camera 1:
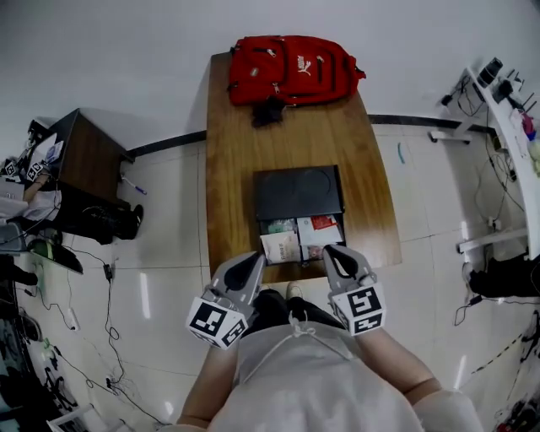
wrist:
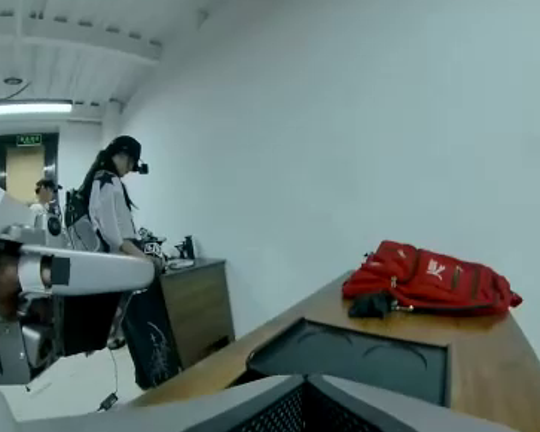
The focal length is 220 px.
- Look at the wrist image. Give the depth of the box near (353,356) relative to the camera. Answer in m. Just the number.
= 0.233
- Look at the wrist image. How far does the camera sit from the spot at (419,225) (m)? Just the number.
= 0.767
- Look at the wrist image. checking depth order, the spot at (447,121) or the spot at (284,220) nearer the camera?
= spot at (447,121)
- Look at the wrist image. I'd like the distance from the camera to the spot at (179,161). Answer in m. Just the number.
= 1.870
